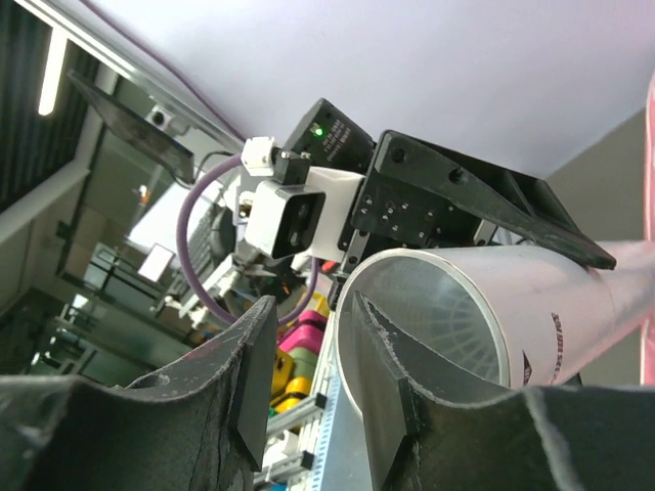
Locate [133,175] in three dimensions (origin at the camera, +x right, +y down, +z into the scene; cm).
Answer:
(-187.8, -71.2, 386.3)

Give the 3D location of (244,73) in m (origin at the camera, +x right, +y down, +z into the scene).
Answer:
(-0.146, -0.308, 0.699)

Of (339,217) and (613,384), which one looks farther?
(613,384)

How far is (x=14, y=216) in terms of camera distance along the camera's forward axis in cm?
378.9

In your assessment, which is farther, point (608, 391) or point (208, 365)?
point (208, 365)

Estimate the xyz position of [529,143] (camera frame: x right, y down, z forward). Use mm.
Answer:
(342, -178, 674)

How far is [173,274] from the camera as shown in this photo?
3704 mm

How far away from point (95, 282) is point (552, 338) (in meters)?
5.040

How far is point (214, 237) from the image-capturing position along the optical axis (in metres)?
0.710

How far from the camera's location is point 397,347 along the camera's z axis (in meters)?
0.095

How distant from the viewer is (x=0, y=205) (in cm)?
370.3

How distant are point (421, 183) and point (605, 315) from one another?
0.342 ft

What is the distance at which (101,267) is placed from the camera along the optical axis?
431.2cm

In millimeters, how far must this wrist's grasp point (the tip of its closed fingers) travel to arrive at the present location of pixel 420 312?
43

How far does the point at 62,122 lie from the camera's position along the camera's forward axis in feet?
12.366

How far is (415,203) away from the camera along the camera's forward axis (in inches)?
9.45

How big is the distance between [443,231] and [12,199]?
4.743 metres

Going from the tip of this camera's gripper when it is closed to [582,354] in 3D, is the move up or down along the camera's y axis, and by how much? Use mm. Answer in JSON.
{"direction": "down", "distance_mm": 20}

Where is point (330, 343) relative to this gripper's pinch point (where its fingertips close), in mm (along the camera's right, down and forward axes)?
(10, 212, 840)

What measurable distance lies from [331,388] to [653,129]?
2.291 ft

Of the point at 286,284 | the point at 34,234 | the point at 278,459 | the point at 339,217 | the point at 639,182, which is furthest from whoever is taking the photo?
the point at 34,234

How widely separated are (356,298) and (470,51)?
0.594 metres

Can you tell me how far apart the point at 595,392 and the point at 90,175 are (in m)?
4.697

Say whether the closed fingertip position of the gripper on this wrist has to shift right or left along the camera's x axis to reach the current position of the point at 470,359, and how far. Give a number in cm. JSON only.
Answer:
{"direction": "right", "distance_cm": 6.0}

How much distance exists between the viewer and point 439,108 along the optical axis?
0.668 metres

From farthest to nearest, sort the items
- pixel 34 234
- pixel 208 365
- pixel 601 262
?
1. pixel 34 234
2. pixel 601 262
3. pixel 208 365

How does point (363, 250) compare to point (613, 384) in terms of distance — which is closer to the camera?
point (363, 250)
